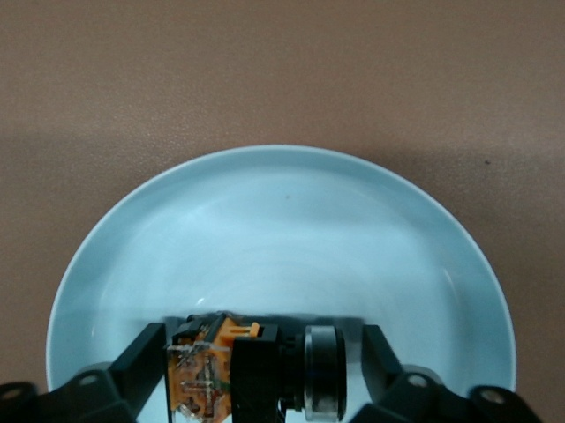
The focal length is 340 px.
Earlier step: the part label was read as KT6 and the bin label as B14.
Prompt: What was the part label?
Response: The part label was KT6.

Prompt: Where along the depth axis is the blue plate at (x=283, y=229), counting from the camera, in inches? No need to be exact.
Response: 6 inches

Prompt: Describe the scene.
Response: A round, pale blue plate sits on a plain brown surface. At the bottom of the view, two black gripper fingers are on either side of a black part with a clear and orange section and a silver ring.

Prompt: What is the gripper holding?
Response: A switch-like black and orange part

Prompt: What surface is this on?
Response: The scene is set on a plain brown surface, probably a tabletop.

